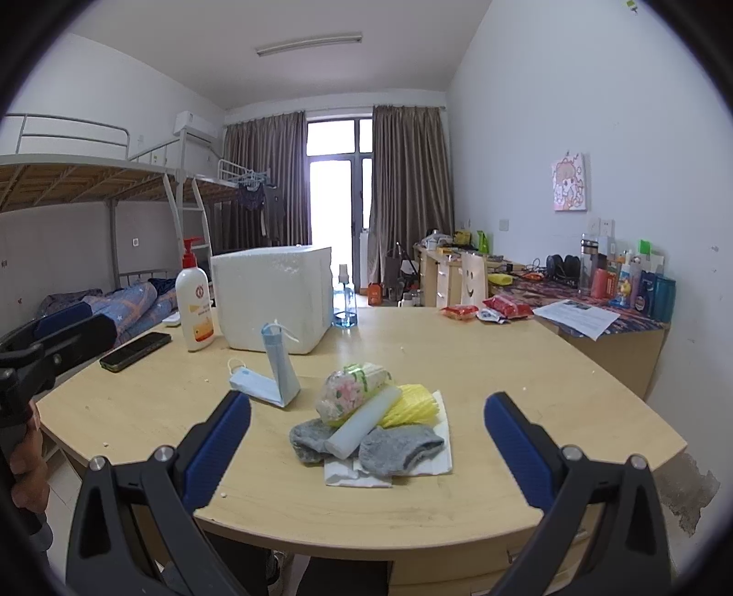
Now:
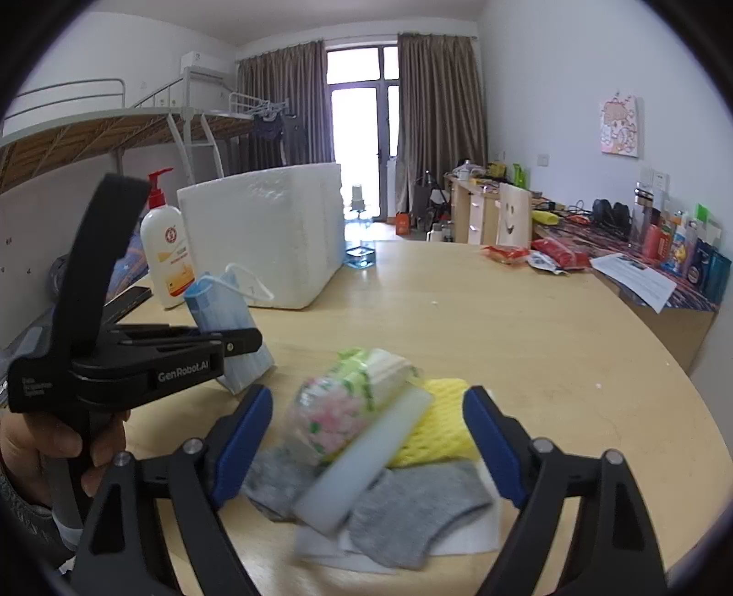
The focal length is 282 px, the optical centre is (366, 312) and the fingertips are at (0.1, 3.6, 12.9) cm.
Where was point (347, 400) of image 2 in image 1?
[354, 382]
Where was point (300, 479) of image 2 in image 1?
[325, 434]
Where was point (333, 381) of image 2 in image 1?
[346, 372]
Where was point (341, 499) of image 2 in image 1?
[354, 437]
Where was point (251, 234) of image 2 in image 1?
[272, 298]
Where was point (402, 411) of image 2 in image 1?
[383, 395]
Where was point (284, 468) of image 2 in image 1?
[315, 432]
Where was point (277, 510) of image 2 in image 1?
[315, 447]
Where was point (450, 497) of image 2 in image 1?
[416, 437]
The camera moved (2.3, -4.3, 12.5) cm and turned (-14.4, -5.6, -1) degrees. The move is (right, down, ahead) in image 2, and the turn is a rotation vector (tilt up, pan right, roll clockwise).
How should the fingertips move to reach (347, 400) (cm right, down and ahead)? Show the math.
Same point in image 1: (354, 382)
Lens distortion: small
Corrected for the turn = (354, 382) rotated by (14.4, 5.6, 1) degrees = (381, 310)
Disparity in y = 310 - 400 = -90 px
Pixels from centre = 310 - 312 = -2 px
Depth = (focal length · move down - pixels from centre · move ahead) / disparity = (282 · (-4.3) - (-2) · 12.5) / (-90) = (-1212.6 - (-25)) / (-90) = -1187.6 / (-90) = 13.2 cm
Right of the camera ≈ -0.9 cm
Down from the camera ≈ 4.3 cm
From the fingertips = (right, down, depth) - fingertips = (-0.9, 4.3, 13.2) - (0.1, 3.6, 12.9) = (-1.0, 0.7, 0.3) cm
Would the fingertips close on that exact spot? yes
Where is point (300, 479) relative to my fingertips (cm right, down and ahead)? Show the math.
Same point in image 1: (325, 434)
Lens distortion: too large to triangulate
Estimated depth ≈ 13.0 cm
Right of the camera ≈ -3.6 cm
Down from the camera ≈ 9.1 cm
From the fingertips = (right, down, depth) - fingertips = (-3.6, 9.1, 13.0) - (0.1, 3.6, 12.9) = (-3.7, 5.5, 0.1) cm
Would the fingertips close on that exact spot? no
